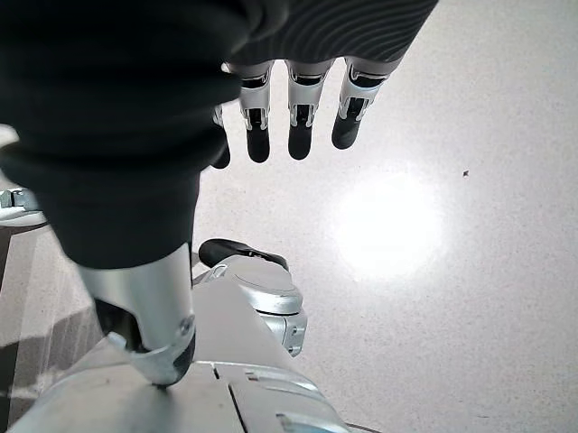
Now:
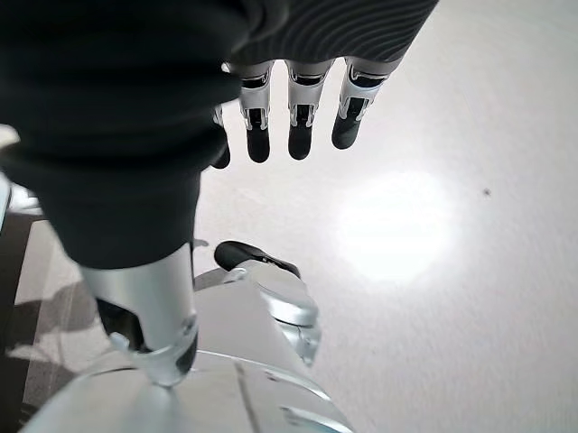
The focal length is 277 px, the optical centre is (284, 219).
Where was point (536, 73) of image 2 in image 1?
[505, 54]
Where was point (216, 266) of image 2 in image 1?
[198, 264]
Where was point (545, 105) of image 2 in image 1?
[516, 84]
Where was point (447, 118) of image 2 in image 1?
[421, 103]
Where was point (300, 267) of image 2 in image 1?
[286, 258]
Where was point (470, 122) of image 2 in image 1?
[444, 105]
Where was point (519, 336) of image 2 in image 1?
[509, 313]
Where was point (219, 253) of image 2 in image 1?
[204, 251]
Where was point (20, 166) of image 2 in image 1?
on the gripper
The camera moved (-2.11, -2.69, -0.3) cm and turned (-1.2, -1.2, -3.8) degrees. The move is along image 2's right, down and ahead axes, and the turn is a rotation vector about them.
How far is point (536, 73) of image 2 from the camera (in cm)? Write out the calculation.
Match in image 1: (505, 54)
Lens distortion: small
With the camera's turn undone = (505, 54) rotated by (1.2, 1.2, 3.8) degrees = (529, 59)
Disparity in y = 59 - 73 = -14 px
Pixels from centre = 59 - 219 = -160 px
Depth = (focal length · move down - pixels from centre · move ahead) / disparity = (277 · (-2.69) - (-160) · (-0.3)) / (-14) = (-745.13 - 48) / (-14) = -793.13 / (-14) = 56.7 cm
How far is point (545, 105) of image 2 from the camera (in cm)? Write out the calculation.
Match in image 1: (516, 84)
Lens distortion: small
With the camera's turn undone = (516, 84) rotated by (1.2, 1.2, 3.8) degrees = (537, 91)
Disparity in y = 91 - 105 = -14 px
Pixels from centre = 91 - 219 = -128 px
Depth = (focal length · move down - pixels from centre · move ahead) / disparity = (277 · (-2.69) - (-128) · (-0.3)) / (-14) = (-745.13 - 38.4) / (-14) = -783.53 / (-14) = 56.0 cm
